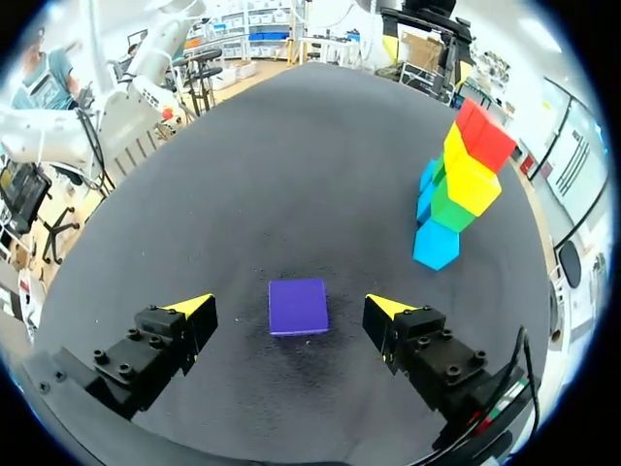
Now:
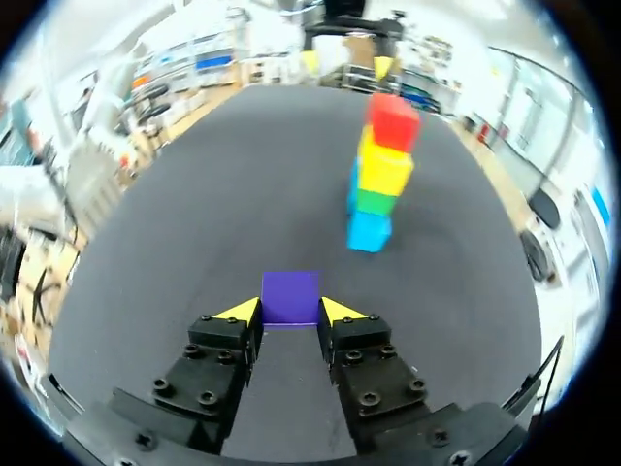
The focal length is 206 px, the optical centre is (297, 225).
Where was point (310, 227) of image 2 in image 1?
[374, 225]
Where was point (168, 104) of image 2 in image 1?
[218, 68]
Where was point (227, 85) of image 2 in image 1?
[281, 61]
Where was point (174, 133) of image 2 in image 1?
[221, 97]
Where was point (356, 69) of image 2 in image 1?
[412, 68]
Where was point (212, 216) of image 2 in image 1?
[265, 190]
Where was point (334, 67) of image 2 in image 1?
[391, 62]
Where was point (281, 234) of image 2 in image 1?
[343, 227]
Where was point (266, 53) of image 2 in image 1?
[324, 36]
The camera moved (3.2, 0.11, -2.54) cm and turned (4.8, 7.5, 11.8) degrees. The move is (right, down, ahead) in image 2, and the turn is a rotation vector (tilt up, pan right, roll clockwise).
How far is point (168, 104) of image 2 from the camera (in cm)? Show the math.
In image 1: (218, 68)
Lens distortion: too large to triangulate
Estimated depth: about 148.4 cm
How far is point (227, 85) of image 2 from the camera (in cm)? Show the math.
In image 1: (281, 61)
Lens distortion: too large to triangulate
Estimated depth: about 337.3 cm
